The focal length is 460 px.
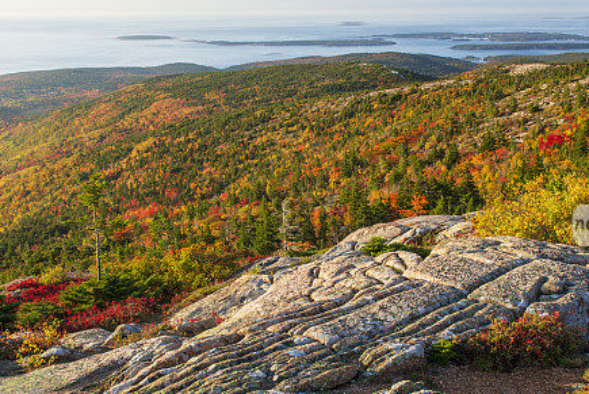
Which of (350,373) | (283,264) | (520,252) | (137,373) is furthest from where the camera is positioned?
(283,264)

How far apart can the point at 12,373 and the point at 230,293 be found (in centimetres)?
1115

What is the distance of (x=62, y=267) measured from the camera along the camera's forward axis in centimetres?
7052

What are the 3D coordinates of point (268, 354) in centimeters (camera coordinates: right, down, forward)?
(-73, 479, 1357)

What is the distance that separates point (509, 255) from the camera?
60.4 feet

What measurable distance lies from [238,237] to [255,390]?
60.1m

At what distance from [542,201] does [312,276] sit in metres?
16.4

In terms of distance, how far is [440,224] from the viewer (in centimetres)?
3743

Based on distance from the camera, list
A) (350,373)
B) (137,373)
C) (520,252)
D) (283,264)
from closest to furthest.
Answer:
(350,373) < (137,373) < (520,252) < (283,264)

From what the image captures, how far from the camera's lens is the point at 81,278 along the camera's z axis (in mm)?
43635

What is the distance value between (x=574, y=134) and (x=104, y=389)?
80.2 m

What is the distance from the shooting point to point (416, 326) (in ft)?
47.2

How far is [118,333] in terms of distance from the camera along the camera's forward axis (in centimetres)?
2219

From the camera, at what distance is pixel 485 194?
60.9 meters

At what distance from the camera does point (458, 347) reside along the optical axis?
44.2 feet

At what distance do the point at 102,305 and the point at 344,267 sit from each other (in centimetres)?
1673

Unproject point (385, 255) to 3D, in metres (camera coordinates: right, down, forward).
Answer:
(4.61, 2.98, 22.31)

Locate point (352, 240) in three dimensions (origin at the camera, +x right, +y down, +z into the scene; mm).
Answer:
(4993, 3742, 37521)

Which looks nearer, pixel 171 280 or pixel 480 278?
pixel 480 278

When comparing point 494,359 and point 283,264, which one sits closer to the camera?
point 494,359

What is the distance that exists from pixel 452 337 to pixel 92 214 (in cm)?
3548

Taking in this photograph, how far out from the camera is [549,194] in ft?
92.9
